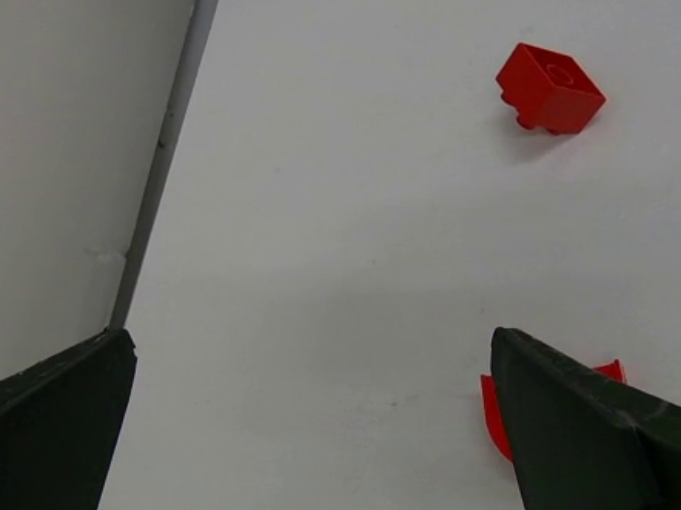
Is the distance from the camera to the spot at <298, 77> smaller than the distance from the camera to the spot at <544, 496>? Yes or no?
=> No.
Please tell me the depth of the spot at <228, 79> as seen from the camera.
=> Relative to the camera, the spot at <228, 79> sits at a depth of 42.5 cm.
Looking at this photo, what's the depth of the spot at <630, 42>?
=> Looking through the camera, the spot at <630, 42> is about 26.9 cm away.
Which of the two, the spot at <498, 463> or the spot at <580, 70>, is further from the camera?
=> Of the spot at <498, 463> and the spot at <580, 70>, the more distant from the viewpoint is the spot at <580, 70>.
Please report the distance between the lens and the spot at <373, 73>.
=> The spot at <373, 73> has a depth from the camera of 34.9 cm.
